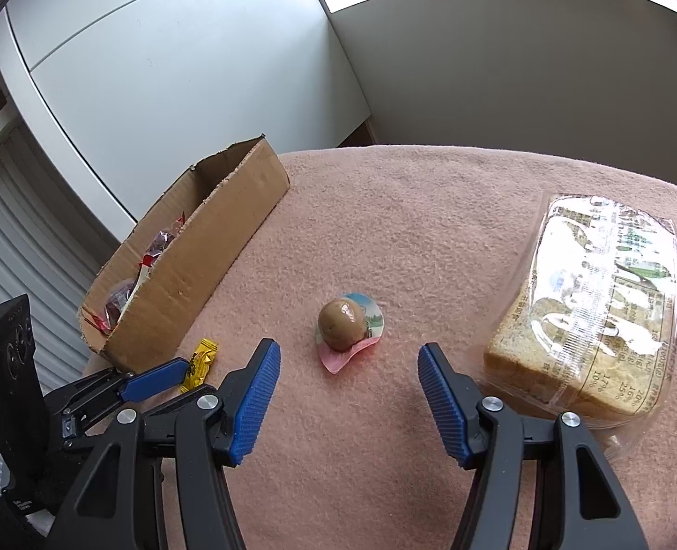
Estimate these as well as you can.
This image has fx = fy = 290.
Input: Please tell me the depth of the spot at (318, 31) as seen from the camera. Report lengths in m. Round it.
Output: 0.49m
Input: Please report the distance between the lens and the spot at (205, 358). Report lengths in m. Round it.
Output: 0.18m
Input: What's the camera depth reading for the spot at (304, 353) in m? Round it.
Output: 0.16m
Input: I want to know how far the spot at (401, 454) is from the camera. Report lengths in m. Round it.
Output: 0.10m
